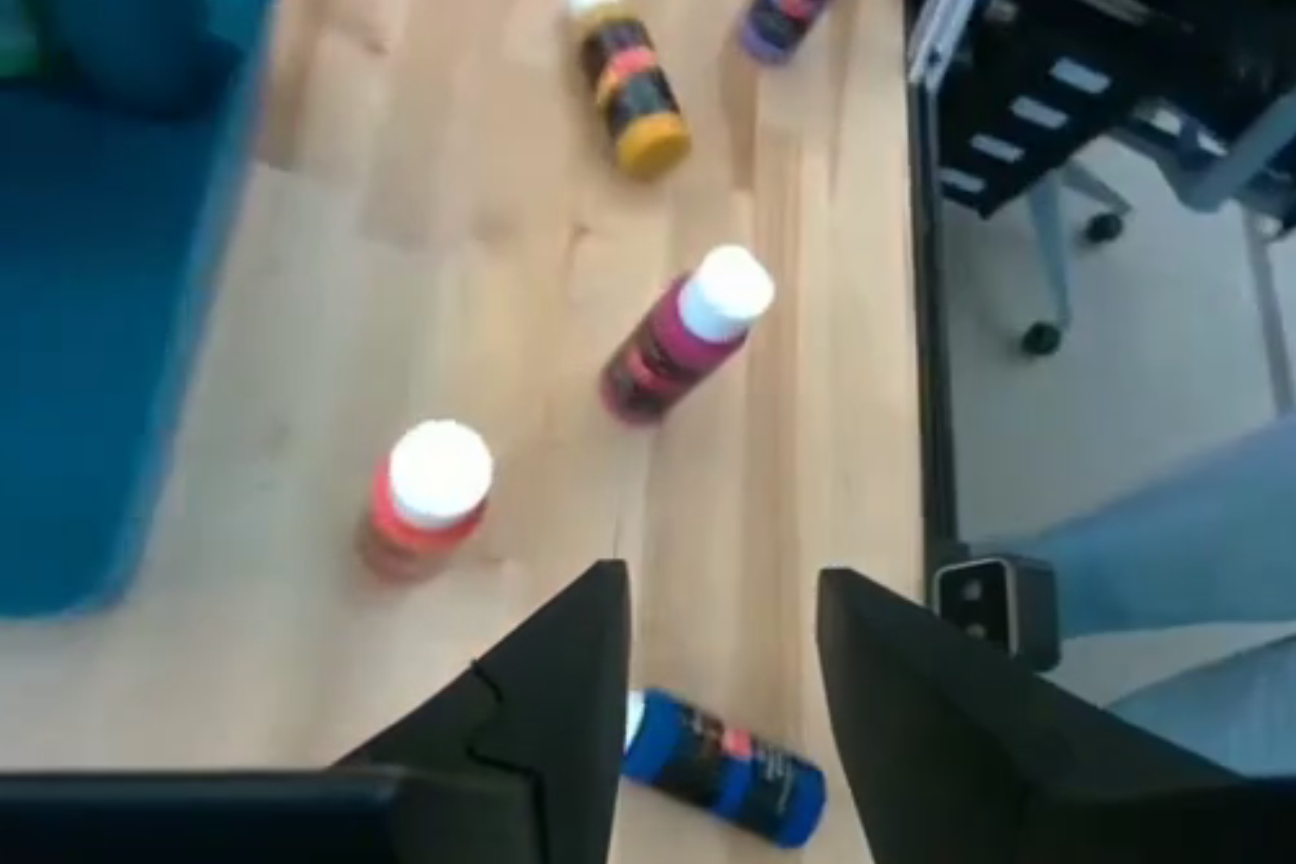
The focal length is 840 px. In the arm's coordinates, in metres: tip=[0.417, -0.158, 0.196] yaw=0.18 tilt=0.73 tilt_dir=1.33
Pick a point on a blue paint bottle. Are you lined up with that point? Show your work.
Blue paint bottle: at (720, 774)
Going straight down, the gripper lands at: (491, 669)
Offset right in the image ≈ 0.071 m
Offset up in the image ≈ -0.032 m
Image right, in the arm's axes = (cos(yaw), sin(yaw)) = (cos(0.18), sin(0.18)) = (0.984, 0.179)
Image up, in the arm's axes = (-sin(yaw), cos(yaw)) = (-0.179, 0.984)
Move = offset right · image right + offset up · image up = 0.071 · (0.984, 0.179) + (-0.032) · (-0.179, 0.984) = (0.076, -0.019) m
New position = tip + move = (0.417, -0.158) + (0.076, -0.019) = (0.493, -0.177) m
Length of the move = √(0.076² + (-0.019)²) = 0.078 m
Lined up (within 0.02 m)? 0.078 ≥ 0.02, so no
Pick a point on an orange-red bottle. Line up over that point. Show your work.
Orange-red bottle: at (430, 492)
Going straight down, the gripper lands at: (491, 669)
Offset right in the image ≈ -0.030 m
Offset up in the image ≈ 0.036 m
Image right, in the arm's axes = (cos(yaw), sin(yaw)) = (cos(0.18), sin(0.18)) = (0.984, 0.179)
Image up, in the arm's axes = (-sin(yaw), cos(yaw)) = (-0.179, 0.984)
Move = offset right · image right + offset up · image up = -0.030 · (0.984, 0.179) + 0.036 · (-0.179, 0.984) = (-0.036, 0.030) m
New position = tip + move = (0.417, -0.158) + (-0.036, 0.030) = (0.381, -0.128) m
Length of the move = √((-0.036)² + 0.030²) = 0.047 m
Lined up to begin with (within 0.02 m)? 0.047 ≥ 0.02, so no
